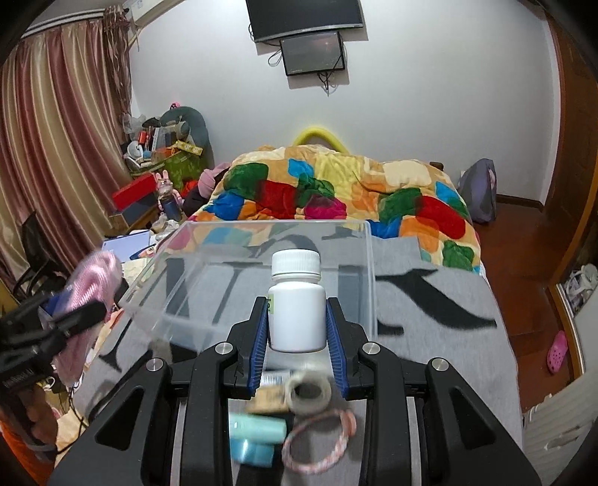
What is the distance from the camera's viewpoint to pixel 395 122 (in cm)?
130.8

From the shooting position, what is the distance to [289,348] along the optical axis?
9.8cm

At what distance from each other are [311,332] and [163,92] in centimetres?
222.5

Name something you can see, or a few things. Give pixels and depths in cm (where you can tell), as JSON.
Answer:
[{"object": "pink-white cord ring", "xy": [318, 441]}, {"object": "tape roll", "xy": [308, 391]}, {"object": "teal tube", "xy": [258, 430], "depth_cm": 14.6}, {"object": "colourful patchwork quilt", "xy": [336, 191], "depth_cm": 78.2}, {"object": "white pill bottle", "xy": [297, 303], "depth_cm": 10.2}, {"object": "pink shoe", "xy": [557, 351]}]

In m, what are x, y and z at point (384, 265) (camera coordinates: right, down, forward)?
(0.127, 0.024, 0.304)

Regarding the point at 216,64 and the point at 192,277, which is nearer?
the point at 192,277

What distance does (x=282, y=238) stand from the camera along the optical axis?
292 mm

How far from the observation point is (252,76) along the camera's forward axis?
1301 mm

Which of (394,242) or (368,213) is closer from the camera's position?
(394,242)

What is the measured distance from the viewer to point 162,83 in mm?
1363

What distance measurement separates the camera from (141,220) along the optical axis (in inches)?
41.83

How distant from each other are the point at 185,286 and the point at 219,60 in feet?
5.799

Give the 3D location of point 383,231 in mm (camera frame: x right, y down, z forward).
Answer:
(249, -45, 601)

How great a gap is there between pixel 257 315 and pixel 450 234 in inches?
23.27

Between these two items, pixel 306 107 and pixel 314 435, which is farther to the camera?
pixel 306 107

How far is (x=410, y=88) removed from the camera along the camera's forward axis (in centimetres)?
111.4

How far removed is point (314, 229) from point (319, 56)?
1.439m

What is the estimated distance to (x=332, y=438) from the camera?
0.143 meters
